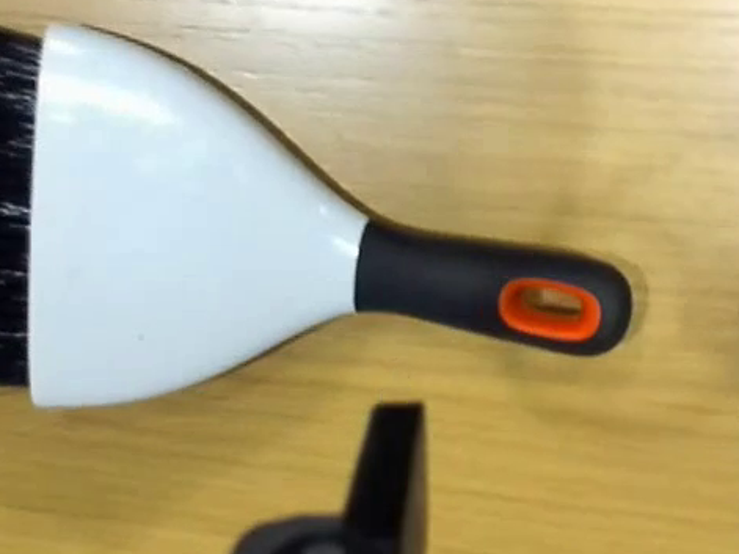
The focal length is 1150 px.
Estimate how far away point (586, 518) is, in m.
0.471
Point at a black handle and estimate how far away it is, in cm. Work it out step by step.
Pixel: (540, 297)
Opposite edges: (358, 261), (629, 315)
Span in the image = √((629 − 358)² + (315 − 261)²) = 276 px
True span ≈ 10.0 cm
Depth = focal length × true span ÷ span in the image = 1150 × 10.0 ÷ 276 = 41.7 cm
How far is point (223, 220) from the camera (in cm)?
41.8
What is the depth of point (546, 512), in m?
0.471
